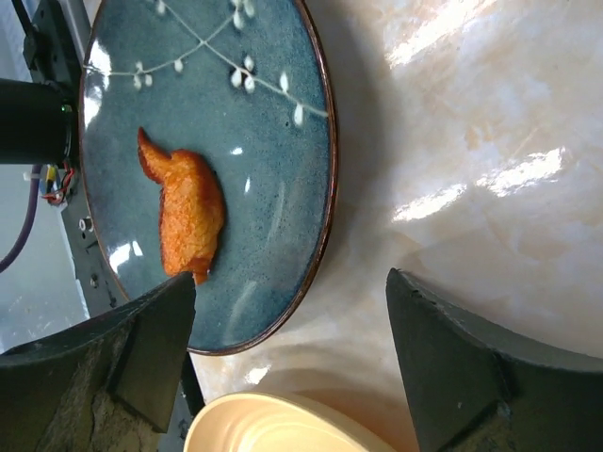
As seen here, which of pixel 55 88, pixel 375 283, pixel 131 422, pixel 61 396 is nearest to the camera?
pixel 61 396

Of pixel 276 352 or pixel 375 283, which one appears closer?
pixel 375 283

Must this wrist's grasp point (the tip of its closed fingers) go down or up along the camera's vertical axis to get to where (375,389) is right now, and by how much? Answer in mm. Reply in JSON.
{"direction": "down", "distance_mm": 52}

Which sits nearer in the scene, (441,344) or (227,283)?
(441,344)

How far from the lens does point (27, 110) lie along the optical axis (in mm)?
260

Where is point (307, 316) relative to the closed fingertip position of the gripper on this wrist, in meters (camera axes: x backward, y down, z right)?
(-0.035, 0.024, 0.007)

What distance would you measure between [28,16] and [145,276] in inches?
10.25

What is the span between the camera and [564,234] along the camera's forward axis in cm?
11.4

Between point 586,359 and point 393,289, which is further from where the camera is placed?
point 393,289

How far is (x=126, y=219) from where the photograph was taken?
0.808ft

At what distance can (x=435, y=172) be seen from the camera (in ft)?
0.45

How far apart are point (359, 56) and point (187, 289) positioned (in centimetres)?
11.3

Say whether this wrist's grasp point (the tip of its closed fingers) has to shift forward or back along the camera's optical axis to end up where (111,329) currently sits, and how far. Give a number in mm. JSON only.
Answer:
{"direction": "back", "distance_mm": 62}

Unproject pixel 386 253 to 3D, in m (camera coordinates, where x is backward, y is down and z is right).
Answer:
(-0.153, 0.010, 0.035)

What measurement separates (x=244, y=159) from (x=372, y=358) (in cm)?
11.2

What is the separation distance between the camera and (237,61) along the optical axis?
175mm

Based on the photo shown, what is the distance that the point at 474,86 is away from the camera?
0.12 meters

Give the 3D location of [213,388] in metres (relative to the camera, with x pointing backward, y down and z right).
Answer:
(-0.245, 0.107, -0.059)

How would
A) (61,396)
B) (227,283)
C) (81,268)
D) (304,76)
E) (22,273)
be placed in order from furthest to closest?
1. (22,273)
2. (81,268)
3. (227,283)
4. (304,76)
5. (61,396)

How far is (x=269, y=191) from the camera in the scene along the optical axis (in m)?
0.17

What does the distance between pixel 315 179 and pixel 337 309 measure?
0.07 meters

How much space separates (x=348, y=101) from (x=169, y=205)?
105 mm

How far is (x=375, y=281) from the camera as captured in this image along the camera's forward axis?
0.518 ft

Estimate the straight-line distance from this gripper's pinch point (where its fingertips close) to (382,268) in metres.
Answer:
0.04

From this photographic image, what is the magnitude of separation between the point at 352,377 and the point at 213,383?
0.12m

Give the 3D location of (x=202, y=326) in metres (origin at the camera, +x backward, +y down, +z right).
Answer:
(-0.203, 0.054, -0.055)

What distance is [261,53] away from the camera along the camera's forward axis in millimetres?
161
